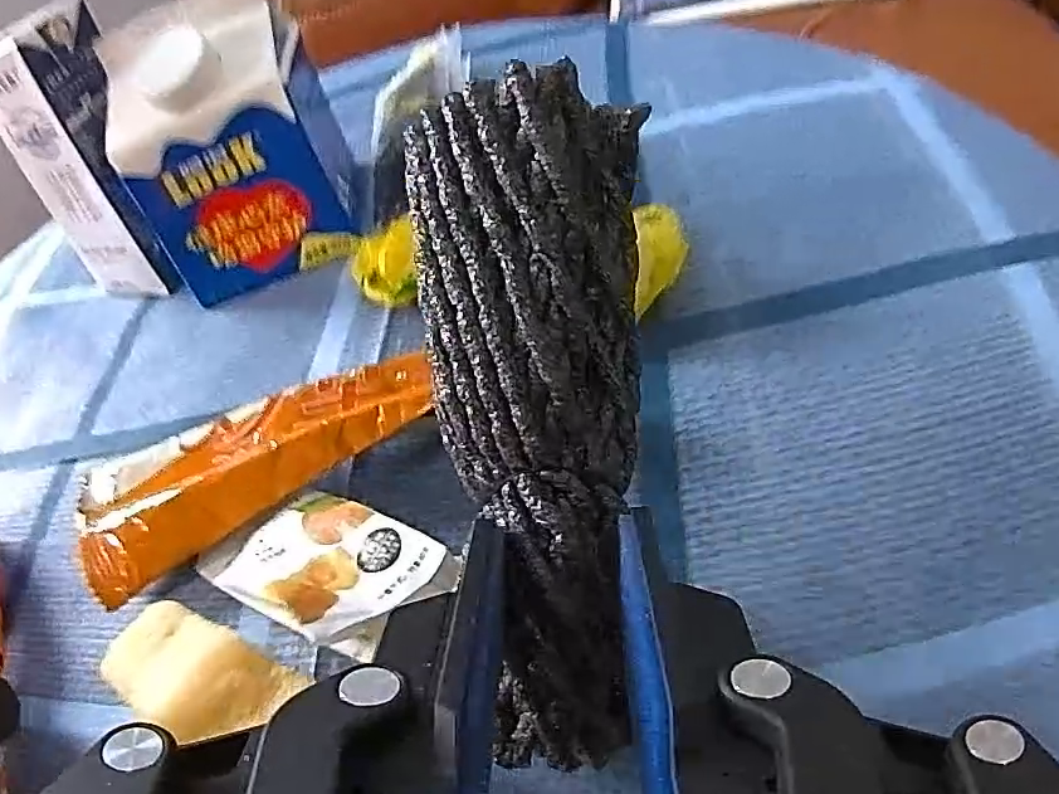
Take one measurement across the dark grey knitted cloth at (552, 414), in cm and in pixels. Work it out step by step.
True size ~ 3.3 cm
Opposite edges: (437, 412), (638, 416)
Size in pixels = sqrt((638 - 437)**2 + (416 - 412)**2) = 201 px
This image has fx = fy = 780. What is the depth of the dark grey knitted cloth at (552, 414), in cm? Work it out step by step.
Distance = focal length * true size / size in pixels = 780 * 3.3 / 201 = 12.8 cm
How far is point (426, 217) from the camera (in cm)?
13.0
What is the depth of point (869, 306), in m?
0.197
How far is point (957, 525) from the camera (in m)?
0.146
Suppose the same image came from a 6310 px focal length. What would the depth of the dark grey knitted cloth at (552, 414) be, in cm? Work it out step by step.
Distance = focal length * true size / size in pixels = 6310 * 3.3 / 201 = 103.6 cm
